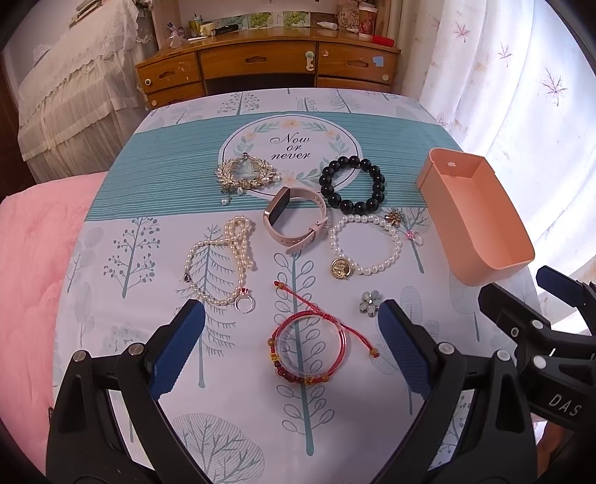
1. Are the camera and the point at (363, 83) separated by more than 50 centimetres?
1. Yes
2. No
1. Yes
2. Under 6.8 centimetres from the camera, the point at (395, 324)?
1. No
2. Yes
1. No
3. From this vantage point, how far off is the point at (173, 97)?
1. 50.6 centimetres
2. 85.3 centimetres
2. 85.3 centimetres
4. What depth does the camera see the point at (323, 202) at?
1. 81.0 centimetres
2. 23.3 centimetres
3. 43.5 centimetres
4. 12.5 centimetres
2. 23.3 centimetres
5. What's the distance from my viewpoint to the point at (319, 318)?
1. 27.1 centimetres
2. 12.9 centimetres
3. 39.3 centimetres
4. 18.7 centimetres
4. 18.7 centimetres
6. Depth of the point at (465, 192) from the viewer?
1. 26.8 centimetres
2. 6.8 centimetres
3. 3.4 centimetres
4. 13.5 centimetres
1. 26.8 centimetres
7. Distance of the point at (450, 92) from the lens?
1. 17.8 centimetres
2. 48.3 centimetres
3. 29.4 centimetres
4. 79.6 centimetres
2. 48.3 centimetres
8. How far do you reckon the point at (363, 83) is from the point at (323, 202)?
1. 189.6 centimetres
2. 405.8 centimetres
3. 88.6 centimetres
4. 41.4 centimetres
3. 88.6 centimetres
